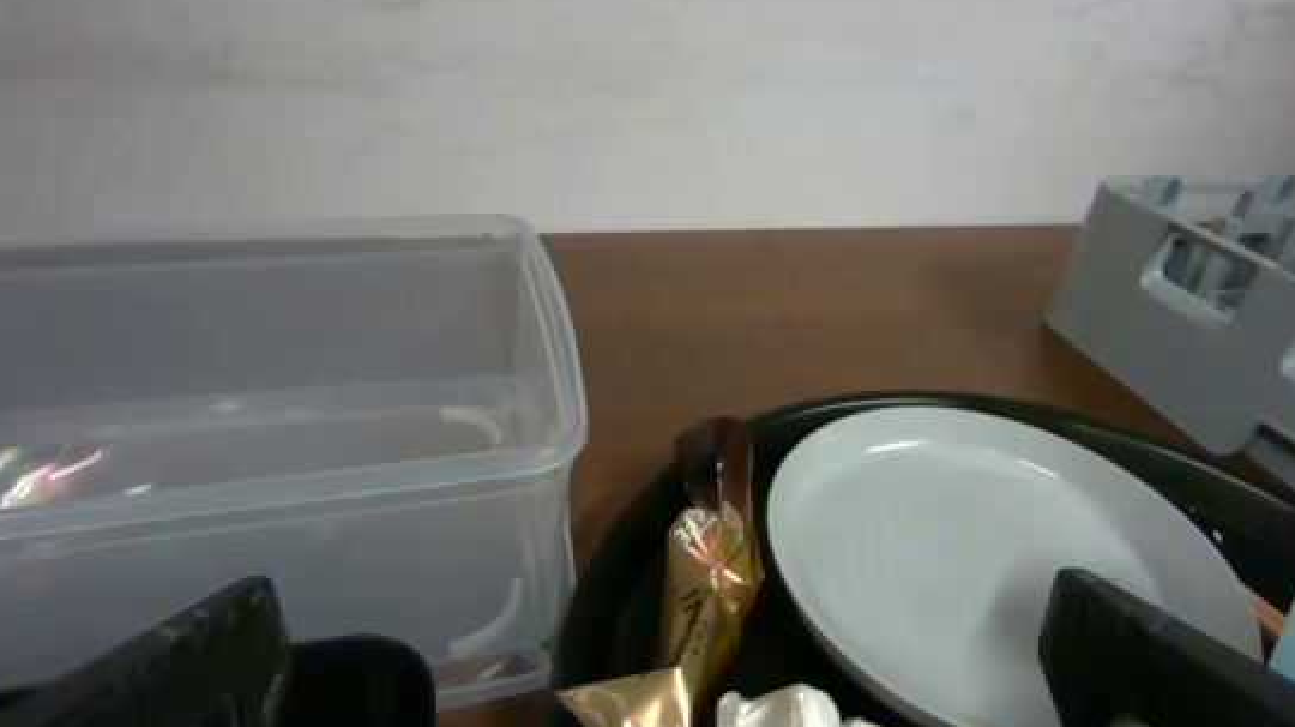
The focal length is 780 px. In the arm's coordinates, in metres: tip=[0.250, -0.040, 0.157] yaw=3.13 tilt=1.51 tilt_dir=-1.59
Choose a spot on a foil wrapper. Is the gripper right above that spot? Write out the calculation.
Foil wrapper: at (634, 709)
Where the gripper would land: below the image
Gap right in the image ≈ -0.002 m
Gap up in the image ≈ 0.083 m
Image right, in the arm's axes = (cos(yaw), sin(yaw)) = (cos(3.13), sin(3.13)) = (-1.000, 0.012)
Image up, in the arm's axes = (-sin(yaw), cos(yaw)) = (-0.012, -1.000)
Move = gap right * image right + gap up * image up = -0.002 * (-1.000, 0.012) + 0.083 * (-0.012, -1.000) = (0.001, -0.083) m
Goal = tip + move = (0.250, -0.040) + (0.001, -0.083) = (0.251, -0.123) m
Length of the move = sqrt(0.001^2 + (-0.083)^2) = 0.083 m
Lined up (within 0.02 m)? 0.083 >= 0.02, so no
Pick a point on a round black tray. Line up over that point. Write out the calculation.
Round black tray: at (1262, 533)
Where the gripper would land: below the image
Gap right in the image ≈ 0.288 m
Gap up in the image ≈ 0.203 m
Image right, in the arm's axes = (cos(yaw), sin(yaw)) = (cos(3.13), sin(3.13)) = (-1.000, 0.012)
Image up, in the arm's axes = (-sin(yaw), cos(yaw)) = (-0.012, -1.000)
Move = gap right * image right + gap up * image up = 0.288 * (-1.000, 0.012) + 0.203 * (-0.012, -1.000) = (-0.290, -0.200) m
Goal = tip + move = (0.250, -0.040) + (-0.290, -0.200) = (-0.040, -0.240) m
Length of the move = sqrt((-0.290)^2 + (-0.200)^2) = 0.352 m
Lined up already (within 0.02 m)? 0.352 >= 0.02, so no
